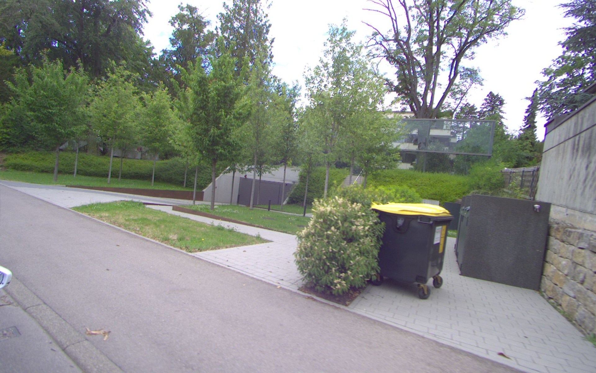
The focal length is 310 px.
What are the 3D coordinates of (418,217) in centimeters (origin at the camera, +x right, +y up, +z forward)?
(173, -32, 446)

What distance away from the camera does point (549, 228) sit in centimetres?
581

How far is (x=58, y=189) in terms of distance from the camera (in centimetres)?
1454

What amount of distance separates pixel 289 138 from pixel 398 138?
5.66 m

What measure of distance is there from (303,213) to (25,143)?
866 inches

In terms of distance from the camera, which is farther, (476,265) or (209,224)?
(209,224)

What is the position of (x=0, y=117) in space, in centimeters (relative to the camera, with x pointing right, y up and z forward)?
(-2076, 519, 2126)

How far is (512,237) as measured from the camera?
5.97 metres

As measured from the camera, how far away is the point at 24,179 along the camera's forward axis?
17.8m

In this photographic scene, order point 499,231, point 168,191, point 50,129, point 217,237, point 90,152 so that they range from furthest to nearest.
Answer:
point 90,152
point 168,191
point 50,129
point 217,237
point 499,231

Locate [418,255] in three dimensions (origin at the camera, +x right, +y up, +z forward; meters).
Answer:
(1.72, -0.85, 4.43)

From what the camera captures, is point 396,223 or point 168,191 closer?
point 396,223

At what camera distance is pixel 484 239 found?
6.17 m

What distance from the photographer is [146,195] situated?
63.9 ft

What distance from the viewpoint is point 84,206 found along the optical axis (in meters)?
9.69

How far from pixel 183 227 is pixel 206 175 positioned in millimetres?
18477

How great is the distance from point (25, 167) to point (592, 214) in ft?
94.0

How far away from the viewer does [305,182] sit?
22307 millimetres

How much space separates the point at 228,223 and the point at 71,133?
38.4 feet

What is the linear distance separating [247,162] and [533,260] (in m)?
14.8

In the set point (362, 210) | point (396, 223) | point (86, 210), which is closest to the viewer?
point (362, 210)

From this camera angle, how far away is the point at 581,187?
5.68 m

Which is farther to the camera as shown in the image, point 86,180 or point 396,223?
point 86,180
